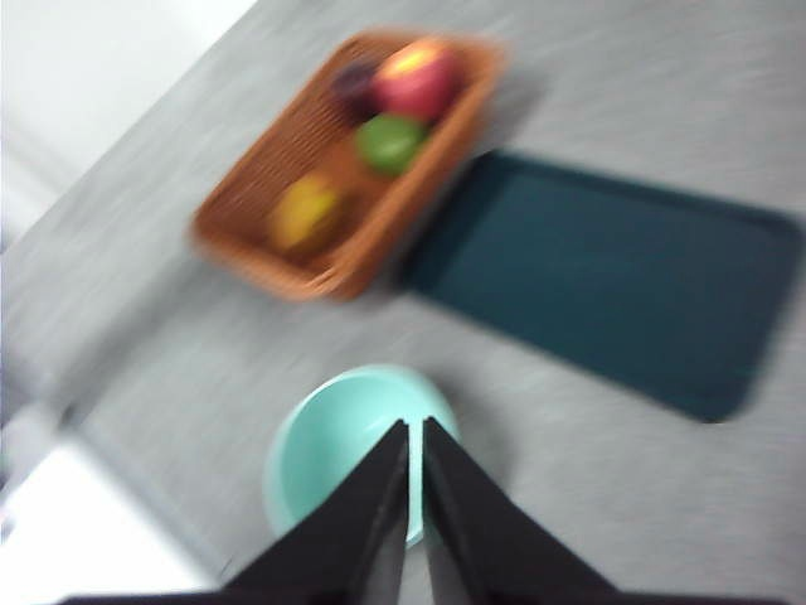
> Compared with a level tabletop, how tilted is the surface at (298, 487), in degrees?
approximately 64 degrees
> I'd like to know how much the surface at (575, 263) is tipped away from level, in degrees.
approximately 0 degrees
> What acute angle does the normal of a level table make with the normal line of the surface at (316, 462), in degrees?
approximately 62 degrees
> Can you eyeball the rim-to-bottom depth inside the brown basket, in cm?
approximately 5.9 cm
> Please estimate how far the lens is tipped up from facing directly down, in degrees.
approximately 38 degrees
